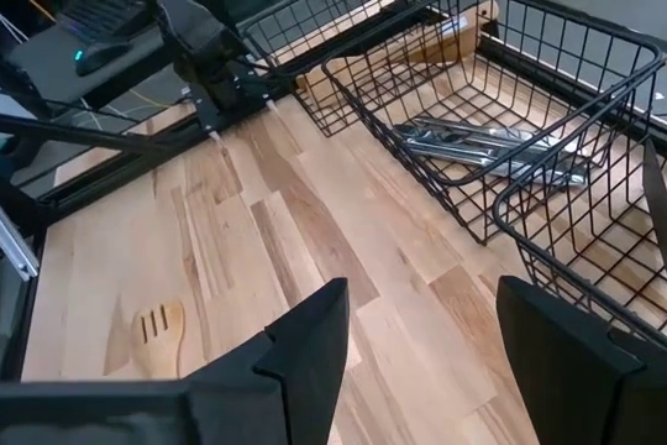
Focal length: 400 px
To line the gripper up with the pale wooden utensil at pixel (157, 325), it needs to move 10.9 in left.
In the eye-in-hand camera, the up/down gap between the gripper's aim and the pale wooden utensil at pixel (157, 325) is 8.3 in down.
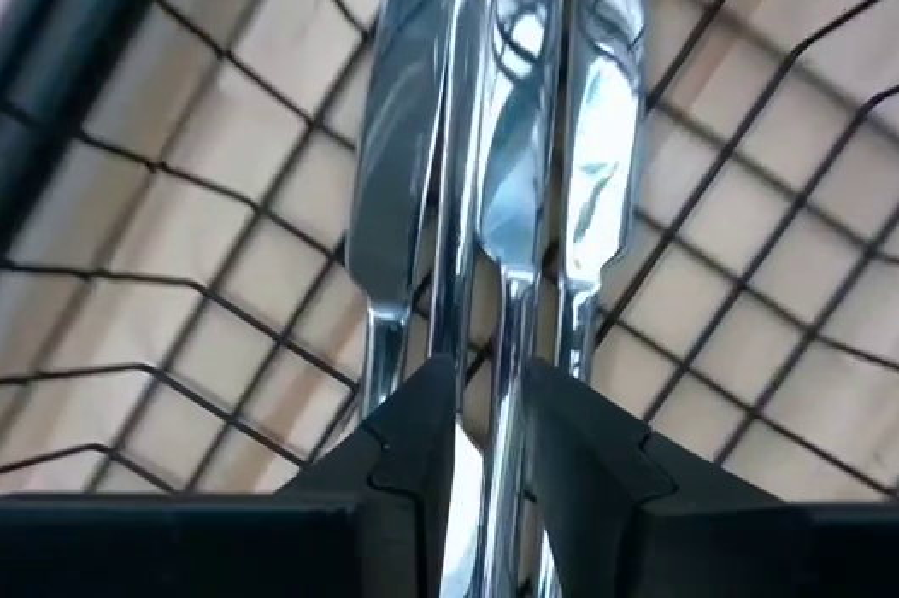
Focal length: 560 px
To line the gripper up with the silver knife at pixel (604, 77), it needs to move 1.2 in right.
In the eye-in-hand camera, the up/down gap between the gripper's aim and the silver knife at pixel (604, 77) is 2.4 in up.
